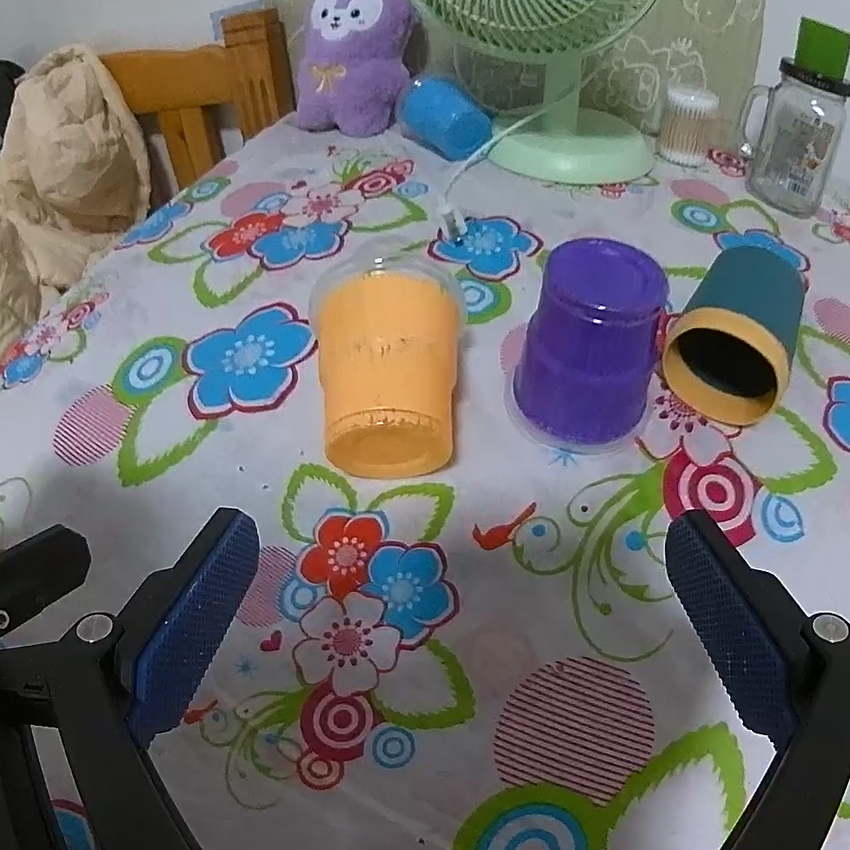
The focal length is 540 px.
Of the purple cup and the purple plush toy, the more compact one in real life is the purple cup.
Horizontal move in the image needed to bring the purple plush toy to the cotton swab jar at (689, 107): right.
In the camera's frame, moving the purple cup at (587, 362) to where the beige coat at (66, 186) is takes 57.9 cm to the left, 24.0 cm up and 32.5 cm forward.
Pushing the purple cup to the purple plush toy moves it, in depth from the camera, farther
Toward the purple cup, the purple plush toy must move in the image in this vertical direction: down.
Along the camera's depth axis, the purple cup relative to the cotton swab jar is closer.
